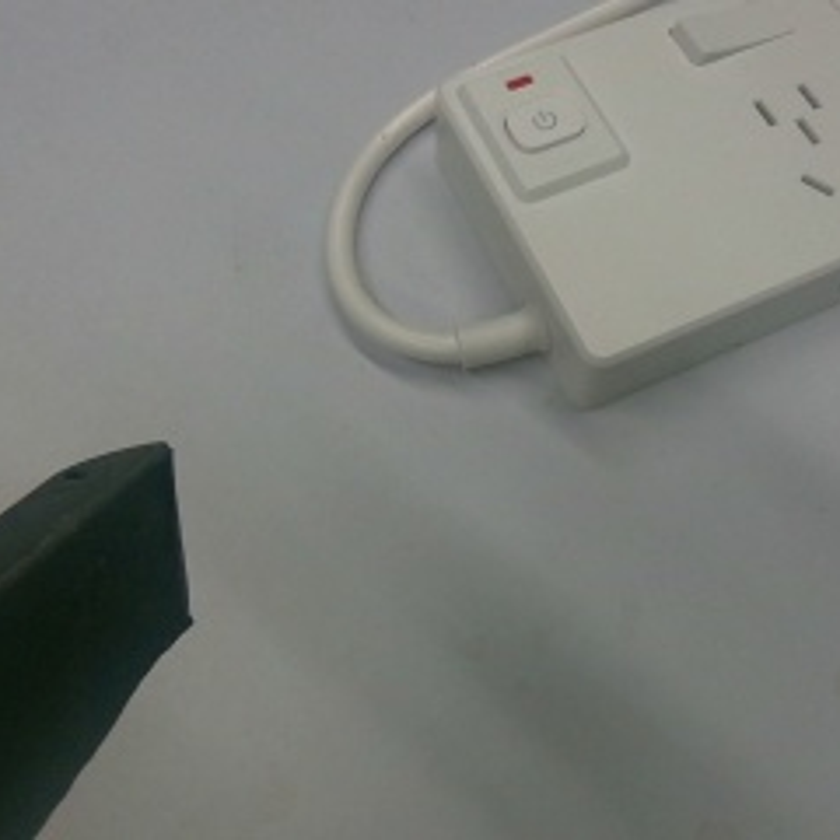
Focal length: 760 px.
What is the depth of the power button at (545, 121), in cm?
18.7
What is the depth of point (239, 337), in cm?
18.8
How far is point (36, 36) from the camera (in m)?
0.224
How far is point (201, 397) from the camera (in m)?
0.182
